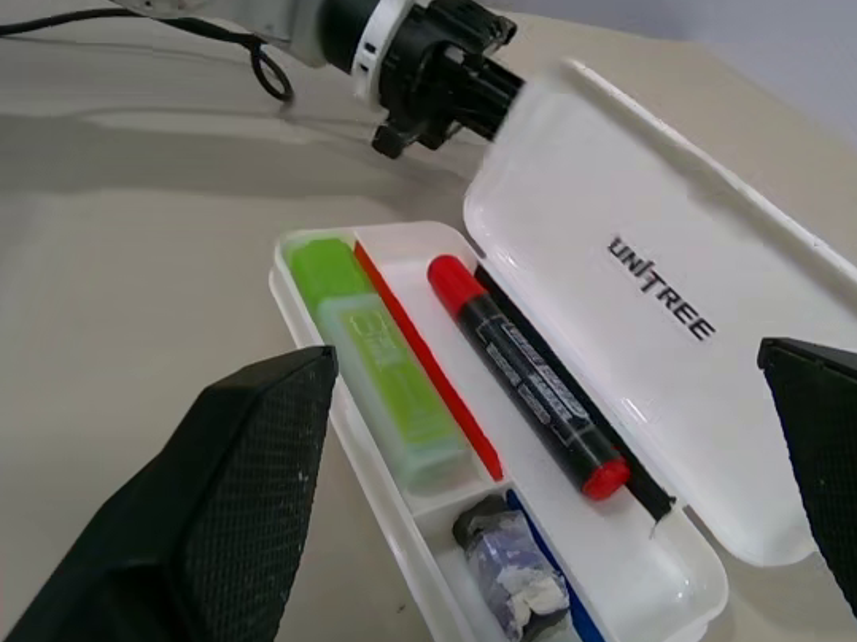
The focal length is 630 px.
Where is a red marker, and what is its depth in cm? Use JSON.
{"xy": [584, 453], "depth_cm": 21.1}
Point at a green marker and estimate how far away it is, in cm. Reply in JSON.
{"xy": [422, 442], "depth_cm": 19.6}
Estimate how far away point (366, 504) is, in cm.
20.9
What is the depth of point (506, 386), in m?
0.244
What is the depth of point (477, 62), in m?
0.284
